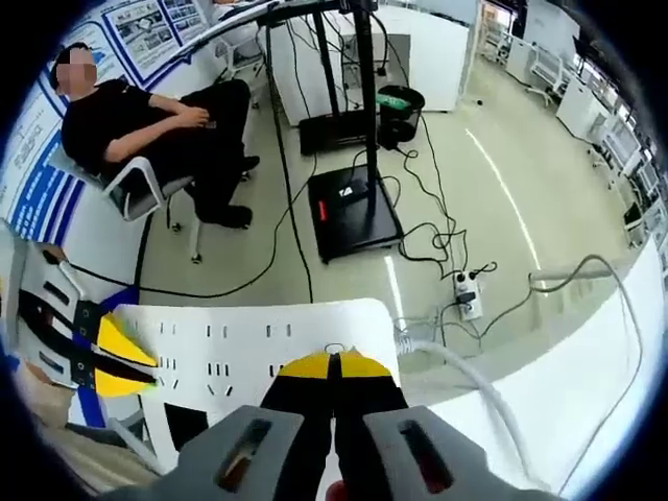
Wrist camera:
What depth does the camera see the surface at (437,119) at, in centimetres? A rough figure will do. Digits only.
120
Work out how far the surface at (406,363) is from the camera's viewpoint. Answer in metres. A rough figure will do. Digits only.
0.74
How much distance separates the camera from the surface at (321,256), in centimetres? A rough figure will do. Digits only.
93
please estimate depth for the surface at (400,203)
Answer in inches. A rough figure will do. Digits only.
39
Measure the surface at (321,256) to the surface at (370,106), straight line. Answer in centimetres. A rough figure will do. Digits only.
62
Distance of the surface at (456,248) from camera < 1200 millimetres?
Yep
